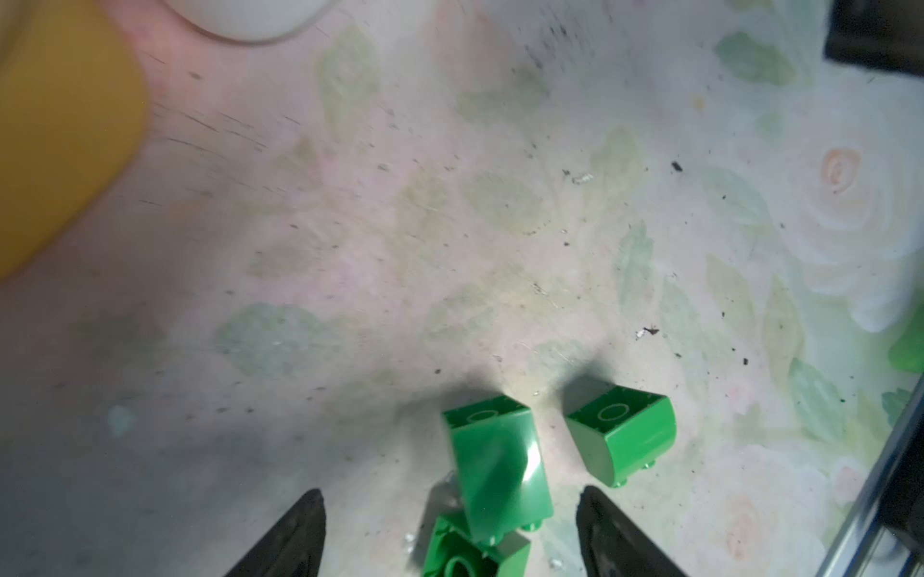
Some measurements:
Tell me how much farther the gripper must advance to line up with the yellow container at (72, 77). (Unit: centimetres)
7 cm
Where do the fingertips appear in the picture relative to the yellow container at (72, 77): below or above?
below
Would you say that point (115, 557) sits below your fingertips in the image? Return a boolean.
true
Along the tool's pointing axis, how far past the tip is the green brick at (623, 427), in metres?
0.03 m
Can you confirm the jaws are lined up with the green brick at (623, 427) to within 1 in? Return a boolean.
false
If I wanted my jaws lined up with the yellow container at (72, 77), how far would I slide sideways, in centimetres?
left by 12 cm
